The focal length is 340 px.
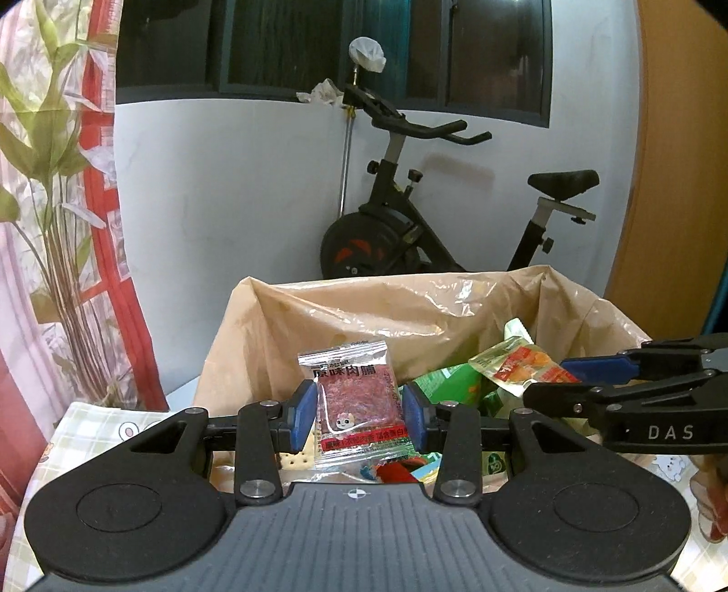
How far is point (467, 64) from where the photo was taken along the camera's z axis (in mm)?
1158

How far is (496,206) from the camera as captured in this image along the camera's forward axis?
1.235 meters

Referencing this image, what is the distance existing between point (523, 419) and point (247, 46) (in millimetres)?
1499

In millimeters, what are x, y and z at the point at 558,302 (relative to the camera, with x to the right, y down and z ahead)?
(192, -6, 285)

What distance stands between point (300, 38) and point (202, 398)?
5.494ft

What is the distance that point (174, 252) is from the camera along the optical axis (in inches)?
37.67

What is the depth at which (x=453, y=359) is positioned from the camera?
12.11 inches

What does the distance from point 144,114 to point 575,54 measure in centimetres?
148.2

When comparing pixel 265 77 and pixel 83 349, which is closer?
pixel 83 349

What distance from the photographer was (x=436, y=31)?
1.178 m

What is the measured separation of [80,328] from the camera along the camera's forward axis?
1.425 ft

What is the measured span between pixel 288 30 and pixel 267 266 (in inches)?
43.38

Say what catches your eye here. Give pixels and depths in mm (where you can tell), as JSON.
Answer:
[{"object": "open cardboard box", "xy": [255, 328]}, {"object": "exercise bike", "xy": [409, 219], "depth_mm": 1216}]

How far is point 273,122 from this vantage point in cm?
112.7

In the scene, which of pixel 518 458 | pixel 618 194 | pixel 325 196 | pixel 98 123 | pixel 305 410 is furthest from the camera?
pixel 325 196

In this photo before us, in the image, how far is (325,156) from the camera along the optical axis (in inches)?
55.74

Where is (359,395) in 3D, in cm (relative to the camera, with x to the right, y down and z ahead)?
(0.1, 4.0, 15.5)

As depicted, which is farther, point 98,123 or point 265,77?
point 265,77
